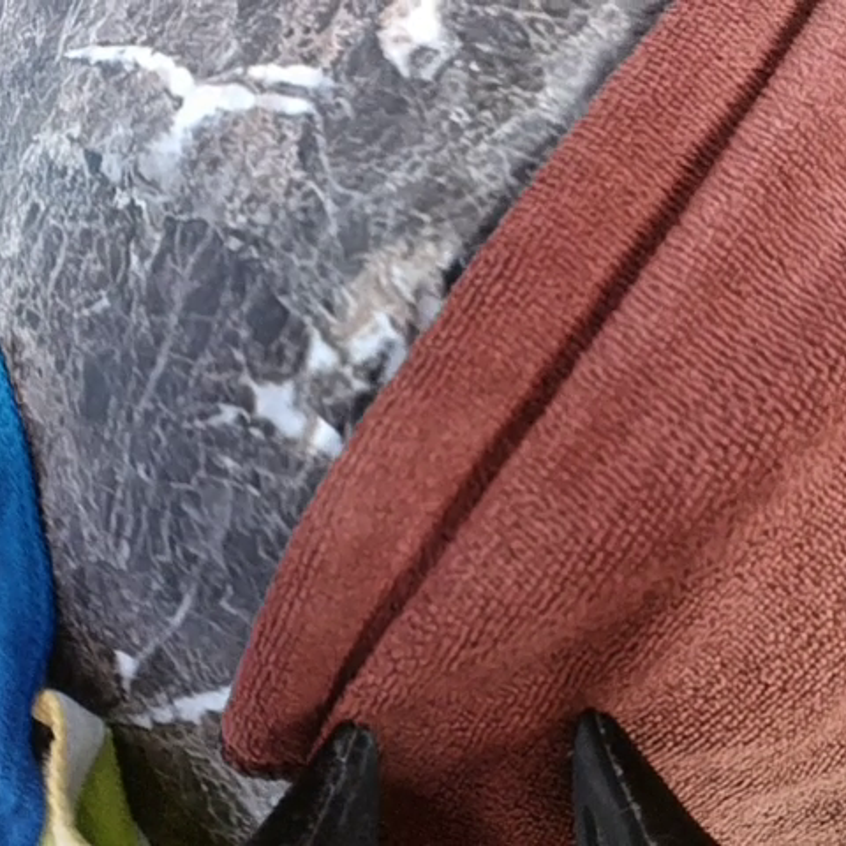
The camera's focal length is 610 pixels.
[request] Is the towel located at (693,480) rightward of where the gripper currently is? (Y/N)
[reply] Y
